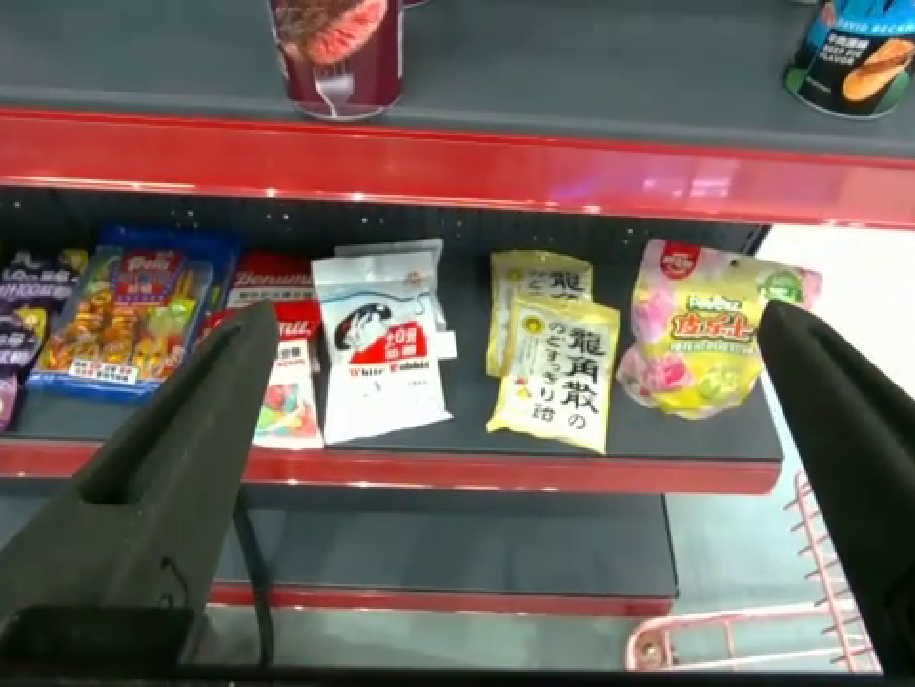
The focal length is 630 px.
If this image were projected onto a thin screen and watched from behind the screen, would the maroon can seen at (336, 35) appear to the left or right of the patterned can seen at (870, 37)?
right

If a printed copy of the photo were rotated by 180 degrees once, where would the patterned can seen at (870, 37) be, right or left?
left

